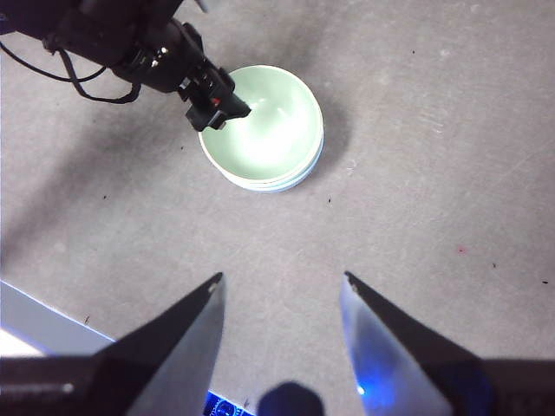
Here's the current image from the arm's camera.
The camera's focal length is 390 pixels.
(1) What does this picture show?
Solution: A black robotic gripper reaches over the rim of some pale bowls on a grey surface, with another gripper's fingers in the foreground.
(2) Check: the stacked bowls seen at (264, 130) nearer than 100 cm to camera? Return a boolean.
Solution: True
(3) So how far away from us is the spot at pixel (151, 99) in this picture? Use a full sentence.
Solution: In this image, the depth of the spot at pixel (151, 99) is roughly 56.2 cm.
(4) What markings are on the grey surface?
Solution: Small scattered dark specks
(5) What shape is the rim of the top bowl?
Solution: The rim is round.
(6) checking depth order, the spot at pixel (213, 256) or the spot at pixel (288, 58) nearer the camera? Use a full sentence.
Solution: Comparing the spot at pixel (213, 256) with the spot at pixel (288, 58), the nearer to the camera is the spot at pixel (213, 256).
